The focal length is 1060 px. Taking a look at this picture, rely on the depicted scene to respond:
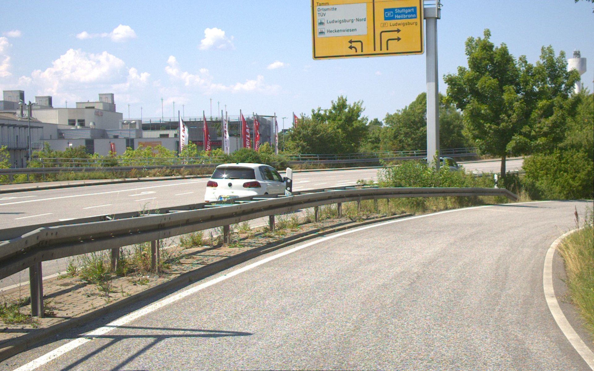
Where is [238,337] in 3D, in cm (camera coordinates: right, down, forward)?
(-50, 137, 942)

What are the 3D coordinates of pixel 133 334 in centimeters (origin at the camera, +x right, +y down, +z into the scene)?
(-143, 134, 937)

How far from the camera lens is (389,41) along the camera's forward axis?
39.2 m

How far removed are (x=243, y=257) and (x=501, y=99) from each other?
113 feet

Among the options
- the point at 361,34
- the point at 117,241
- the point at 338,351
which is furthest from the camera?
the point at 361,34

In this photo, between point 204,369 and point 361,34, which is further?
point 361,34

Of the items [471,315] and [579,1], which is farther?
[579,1]

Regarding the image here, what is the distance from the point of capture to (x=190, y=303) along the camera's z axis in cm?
1157

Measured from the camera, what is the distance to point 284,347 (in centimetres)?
892

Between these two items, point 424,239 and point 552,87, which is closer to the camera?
point 424,239

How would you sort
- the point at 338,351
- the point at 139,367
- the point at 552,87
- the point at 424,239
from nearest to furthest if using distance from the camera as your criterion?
the point at 139,367 < the point at 338,351 < the point at 424,239 < the point at 552,87

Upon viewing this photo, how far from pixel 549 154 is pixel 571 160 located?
1229 mm

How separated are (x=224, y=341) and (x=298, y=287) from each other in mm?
4209

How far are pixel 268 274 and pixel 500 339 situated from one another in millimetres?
5645

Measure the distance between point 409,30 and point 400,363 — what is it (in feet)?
103

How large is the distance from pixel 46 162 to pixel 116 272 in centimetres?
5437

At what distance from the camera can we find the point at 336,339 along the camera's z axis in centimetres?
949

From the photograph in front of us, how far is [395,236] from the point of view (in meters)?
22.7

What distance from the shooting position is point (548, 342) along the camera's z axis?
31.4 ft

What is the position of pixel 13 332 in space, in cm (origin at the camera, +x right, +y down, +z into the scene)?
(-240, 127, 902)

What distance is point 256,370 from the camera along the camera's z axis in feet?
25.8

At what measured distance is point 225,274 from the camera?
47.6 feet

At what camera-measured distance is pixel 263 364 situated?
8239 millimetres
